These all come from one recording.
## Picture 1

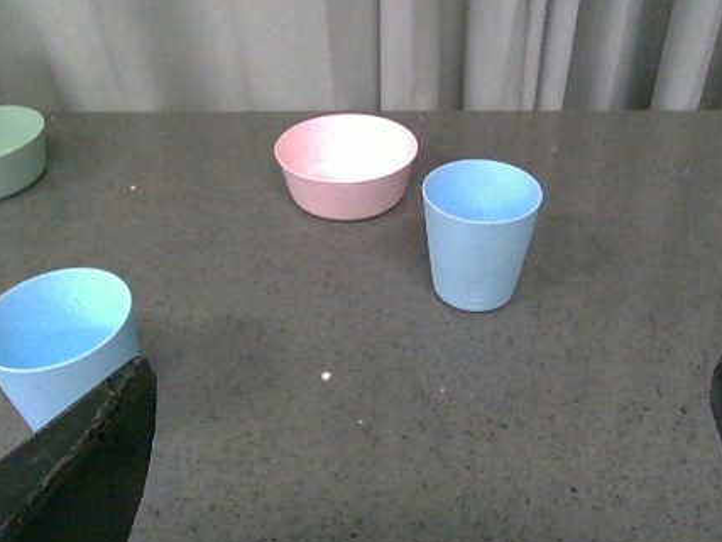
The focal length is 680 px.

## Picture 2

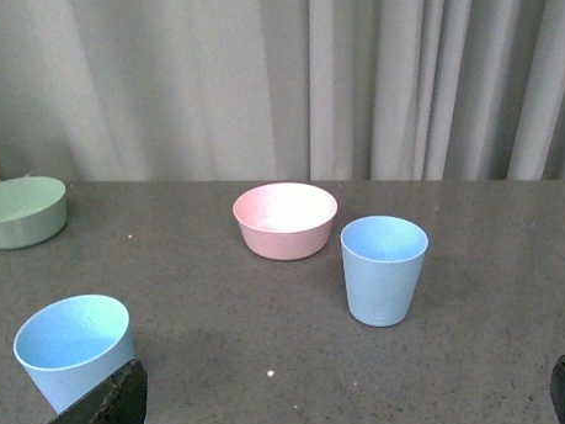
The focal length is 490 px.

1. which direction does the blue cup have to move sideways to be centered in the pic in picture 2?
left
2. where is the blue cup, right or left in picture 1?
right
